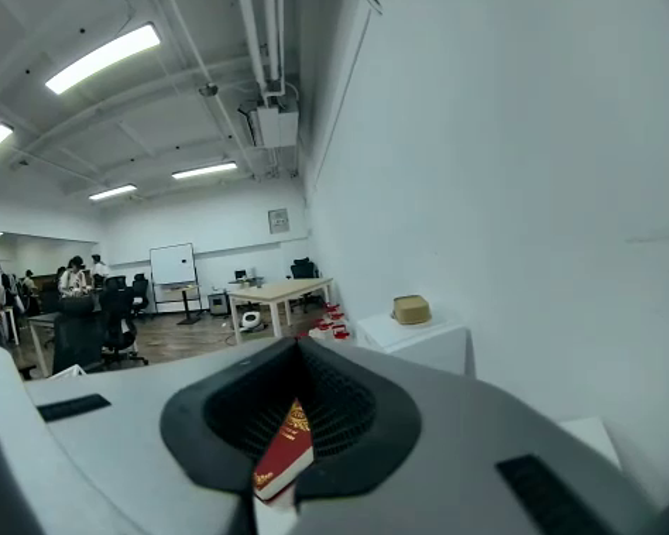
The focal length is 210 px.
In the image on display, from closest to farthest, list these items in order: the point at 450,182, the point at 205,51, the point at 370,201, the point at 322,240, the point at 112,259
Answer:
the point at 450,182, the point at 370,201, the point at 205,51, the point at 322,240, the point at 112,259

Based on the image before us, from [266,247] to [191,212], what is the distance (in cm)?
206.7

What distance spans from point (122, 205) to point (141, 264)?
176.0 cm

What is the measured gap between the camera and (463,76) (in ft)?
1.33

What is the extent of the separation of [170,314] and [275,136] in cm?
474.6

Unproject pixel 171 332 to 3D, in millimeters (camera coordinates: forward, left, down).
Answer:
(3278, 2955, 1334)

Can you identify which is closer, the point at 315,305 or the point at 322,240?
the point at 322,240

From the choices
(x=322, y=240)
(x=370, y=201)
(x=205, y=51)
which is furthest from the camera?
(x=322, y=240)

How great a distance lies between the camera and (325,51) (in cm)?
133.9

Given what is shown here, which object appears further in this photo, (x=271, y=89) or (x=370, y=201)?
(x=271, y=89)

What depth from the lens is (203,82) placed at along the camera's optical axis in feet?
5.83

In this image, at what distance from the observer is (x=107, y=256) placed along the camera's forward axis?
148.64 inches

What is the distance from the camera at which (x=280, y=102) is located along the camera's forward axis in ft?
6.80

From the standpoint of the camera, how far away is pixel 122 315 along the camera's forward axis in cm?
171.7

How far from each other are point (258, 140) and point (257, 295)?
91.29 inches

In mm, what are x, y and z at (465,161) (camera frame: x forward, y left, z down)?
(533, -388, -288)

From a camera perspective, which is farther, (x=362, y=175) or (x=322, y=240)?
(x=322, y=240)

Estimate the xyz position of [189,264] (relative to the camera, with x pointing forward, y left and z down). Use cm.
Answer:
(433.1, 337.1, 3.2)

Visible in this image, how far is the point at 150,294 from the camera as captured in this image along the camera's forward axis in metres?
4.13

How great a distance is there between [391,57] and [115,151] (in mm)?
4858

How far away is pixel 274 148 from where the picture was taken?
3525mm

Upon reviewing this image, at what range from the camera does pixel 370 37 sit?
0.68 meters

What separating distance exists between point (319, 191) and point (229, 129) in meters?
2.11
